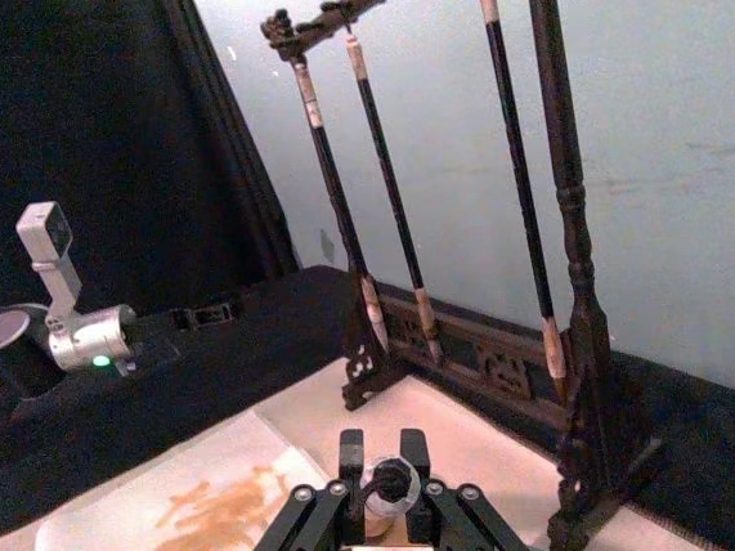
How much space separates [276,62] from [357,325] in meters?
0.56

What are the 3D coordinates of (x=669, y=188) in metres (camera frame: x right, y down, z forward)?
(0.218, -0.063, 0.367)

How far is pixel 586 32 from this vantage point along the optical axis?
375 millimetres

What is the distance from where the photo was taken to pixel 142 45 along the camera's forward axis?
100.9 cm

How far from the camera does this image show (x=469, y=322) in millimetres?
374

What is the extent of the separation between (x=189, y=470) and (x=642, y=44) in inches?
20.41

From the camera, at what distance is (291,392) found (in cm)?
57.9

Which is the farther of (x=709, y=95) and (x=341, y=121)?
(x=341, y=121)

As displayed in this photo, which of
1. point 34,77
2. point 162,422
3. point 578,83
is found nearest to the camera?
point 578,83

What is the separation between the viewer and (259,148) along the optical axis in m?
1.09

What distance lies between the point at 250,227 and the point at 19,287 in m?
0.45

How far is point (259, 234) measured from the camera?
3.723ft

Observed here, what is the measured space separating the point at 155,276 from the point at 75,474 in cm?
55.4

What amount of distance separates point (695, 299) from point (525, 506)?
0.666 ft

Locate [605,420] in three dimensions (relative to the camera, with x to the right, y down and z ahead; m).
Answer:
(0.136, 0.083, 0.289)

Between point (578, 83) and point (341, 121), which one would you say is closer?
point (578, 83)

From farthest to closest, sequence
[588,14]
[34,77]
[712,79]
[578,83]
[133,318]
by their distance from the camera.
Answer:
[34,77]
[133,318]
[578,83]
[588,14]
[712,79]

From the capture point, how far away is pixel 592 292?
265 millimetres

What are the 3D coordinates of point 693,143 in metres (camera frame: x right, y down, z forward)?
(0.218, -0.088, 0.341)

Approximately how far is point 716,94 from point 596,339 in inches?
7.12

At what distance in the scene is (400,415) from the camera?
473 mm

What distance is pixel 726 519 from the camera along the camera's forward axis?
0.28 metres
